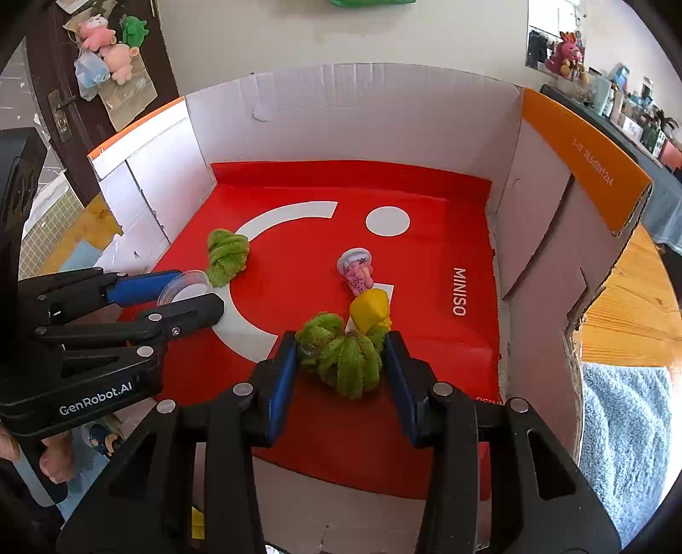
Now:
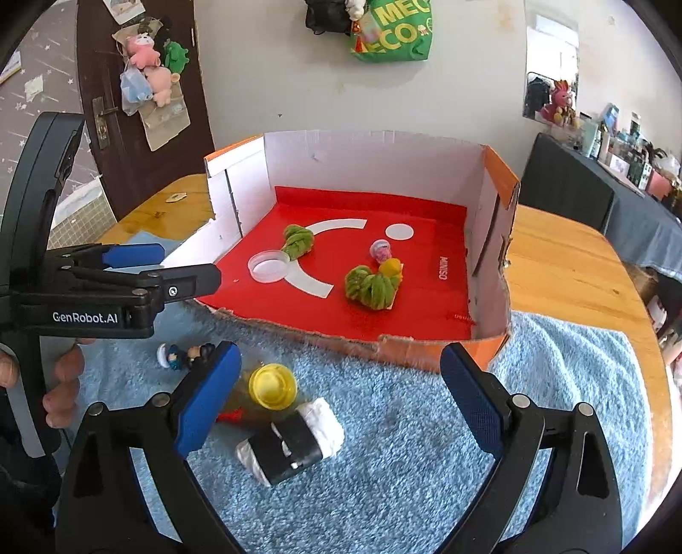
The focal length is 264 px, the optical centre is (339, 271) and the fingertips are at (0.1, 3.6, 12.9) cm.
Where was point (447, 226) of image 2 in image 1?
[462, 210]
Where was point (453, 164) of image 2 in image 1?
[472, 115]
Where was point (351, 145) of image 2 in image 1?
[309, 92]
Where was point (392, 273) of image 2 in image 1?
[373, 322]
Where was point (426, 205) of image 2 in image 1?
[430, 176]
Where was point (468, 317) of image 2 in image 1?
[498, 394]
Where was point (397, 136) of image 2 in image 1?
[375, 71]
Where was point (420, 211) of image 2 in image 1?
[420, 186]
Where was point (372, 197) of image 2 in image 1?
[348, 168]
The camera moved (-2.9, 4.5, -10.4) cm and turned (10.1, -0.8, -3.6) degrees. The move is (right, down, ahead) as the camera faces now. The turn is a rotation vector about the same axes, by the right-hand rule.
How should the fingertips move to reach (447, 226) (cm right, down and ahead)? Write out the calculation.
In image 1: (462, 210)
Lens distortion: large, but it has little effect on this depth
Corrected for the turn = (462, 210) rotated by (-10.1, 0.8, 3.6) degrees = (466, 265)
Shift in y = 265 - 226 = 39 px
Pixels from centre = 265 - 271 = -6 px
Depth = (focal length × move down - pixels from centre × move ahead) / shift = (264 × 4.5 - (-6) × (-10.4)) / 39 = (1188 - 62.4) / 39 = 1125.6 / 39 = 28.9 cm
Right of the camera ≈ 12.8 cm
Down from the camera ≈ -5.4 cm
Offset = (right, down, depth) - fingertips = (12.8, -5.4, 28.9) - (0.1, 3.6, 12.9) = (12.7, -9.0, 16.0) cm
Would the fingertips close on that exact spot? no
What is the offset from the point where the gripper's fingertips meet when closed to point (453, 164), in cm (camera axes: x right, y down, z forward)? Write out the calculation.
In image 1: (472, 115)
Lens distortion: too large to triangulate
Estimated depth ≈ 25.7 cm
Right of the camera ≈ 12.8 cm
Down from the camera ≈ -12.0 cm
Offset = (right, down, depth) - fingertips = (12.8, -12.0, 25.7) - (0.1, 3.6, 12.9) = (12.7, -15.6, 12.8) cm
Would the fingertips close on that exact spot? no
